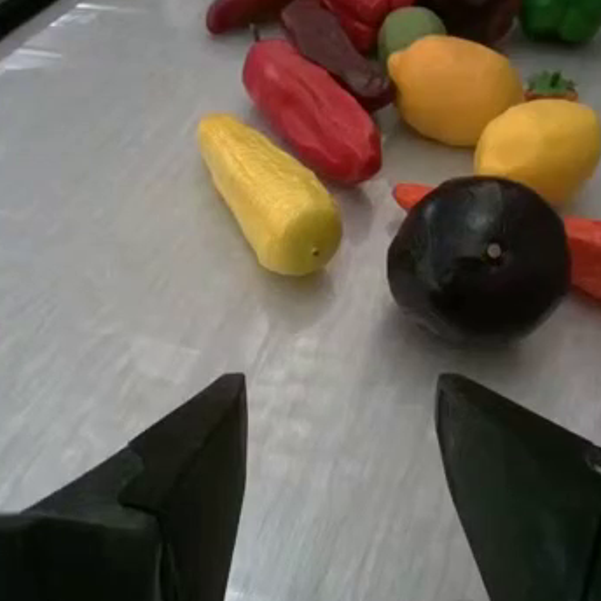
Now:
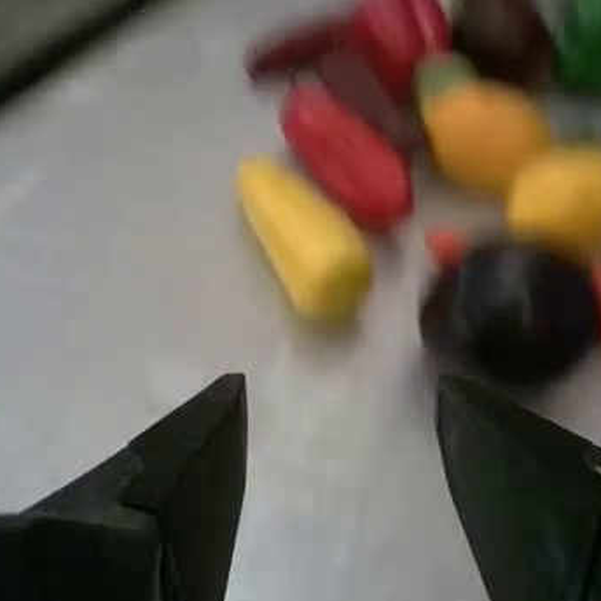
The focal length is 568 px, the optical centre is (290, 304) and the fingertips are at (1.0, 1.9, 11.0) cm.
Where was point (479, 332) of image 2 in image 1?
[448, 283]
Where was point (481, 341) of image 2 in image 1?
[450, 292]
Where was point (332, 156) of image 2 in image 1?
[297, 111]
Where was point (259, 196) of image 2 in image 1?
[222, 154]
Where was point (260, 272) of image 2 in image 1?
[226, 232]
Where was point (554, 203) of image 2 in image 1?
[523, 153]
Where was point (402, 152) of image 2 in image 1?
[369, 106]
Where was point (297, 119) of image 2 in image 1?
[261, 75]
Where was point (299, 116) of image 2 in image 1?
[263, 71]
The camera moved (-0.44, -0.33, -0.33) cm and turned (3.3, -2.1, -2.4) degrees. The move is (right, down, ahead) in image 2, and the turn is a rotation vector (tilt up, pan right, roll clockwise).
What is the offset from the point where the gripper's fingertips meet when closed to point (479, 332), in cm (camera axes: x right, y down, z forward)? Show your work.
Same point in image 1: (448, 283)
Lens distortion: small
With the camera's turn undone = (448, 283) rotated by (-3.3, 2.1, 2.4) degrees = (471, 323)
Disparity in y = 323 - 332 = -9 px, too small to triangulate
Depth by eye ≈ 21.7 cm
Right of the camera = (x - centre x) × depth / focal length = (479 - 290) × 21.7 / 568 = 7.2 cm
Down from the camera = (y - centre y) × depth / focal length = (332 - 304) × 21.7 / 568 = 1.1 cm
Offset = (right, down, depth) - fingertips = (7.2, 1.1, 21.7) - (1.0, 1.9, 11.0) = (6.2, -0.8, 10.7) cm
Between the fingers? no
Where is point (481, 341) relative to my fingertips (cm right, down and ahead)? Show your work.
Same point in image 1: (450, 292)
Lens distortion: small
With the camera's turn undone = (450, 292) rotated by (-3.3, 2.1, 2.4) degrees = (473, 332)
Disparity in y = 332 - 341 = -9 px, too small to triangulate
Depth by eye ≈ 21.8 cm
Right of the camera = (x - centre x) × depth / focal length = (481 - 290) × 21.8 / 568 = 7.3 cm
Down from the camera = (y - centre y) × depth / focal length = (341 - 304) × 21.8 / 568 = 1.4 cm
Offset = (right, down, depth) - fingertips = (7.3, 1.4, 21.8) - (1.0, 1.9, 11.0) = (6.3, -0.5, 10.8) cm
Between the fingers? no
